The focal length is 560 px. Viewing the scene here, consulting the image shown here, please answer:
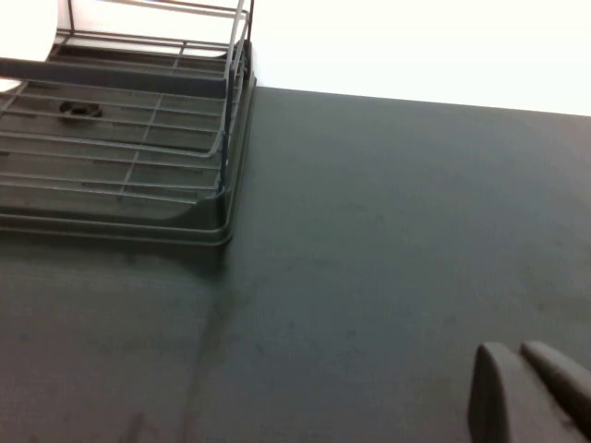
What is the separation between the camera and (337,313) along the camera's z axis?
15.01 inches

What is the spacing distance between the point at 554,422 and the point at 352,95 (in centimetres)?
55.9

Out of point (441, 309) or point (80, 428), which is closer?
point (80, 428)

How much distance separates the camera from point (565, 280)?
435 millimetres

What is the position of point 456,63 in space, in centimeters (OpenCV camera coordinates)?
(18.5, -19.4, 64.2)

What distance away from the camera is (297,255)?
418mm

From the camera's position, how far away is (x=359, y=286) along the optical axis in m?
0.402

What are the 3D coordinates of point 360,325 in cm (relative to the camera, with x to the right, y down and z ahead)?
(4.5, 6.1, 37.5)

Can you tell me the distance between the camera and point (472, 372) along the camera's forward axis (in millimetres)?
357

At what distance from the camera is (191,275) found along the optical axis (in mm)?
390

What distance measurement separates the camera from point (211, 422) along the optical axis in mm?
311

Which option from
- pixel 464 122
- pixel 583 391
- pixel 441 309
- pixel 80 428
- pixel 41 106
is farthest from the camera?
pixel 464 122

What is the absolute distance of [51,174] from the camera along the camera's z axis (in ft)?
1.443

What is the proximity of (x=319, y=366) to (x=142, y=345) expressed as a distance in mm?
109

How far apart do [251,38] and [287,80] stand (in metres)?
0.061

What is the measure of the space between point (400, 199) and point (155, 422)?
0.277m

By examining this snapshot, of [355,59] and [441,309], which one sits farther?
[355,59]

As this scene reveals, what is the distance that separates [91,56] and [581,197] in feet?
1.646

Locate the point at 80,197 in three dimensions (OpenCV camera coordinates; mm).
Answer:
(-161, -27, 426)

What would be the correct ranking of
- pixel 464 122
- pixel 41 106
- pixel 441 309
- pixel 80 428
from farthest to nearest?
pixel 464 122 > pixel 41 106 > pixel 441 309 > pixel 80 428

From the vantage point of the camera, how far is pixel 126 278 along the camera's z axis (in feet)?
1.248

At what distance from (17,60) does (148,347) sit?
0.189 meters

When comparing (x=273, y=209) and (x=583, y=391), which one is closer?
(x=583, y=391)
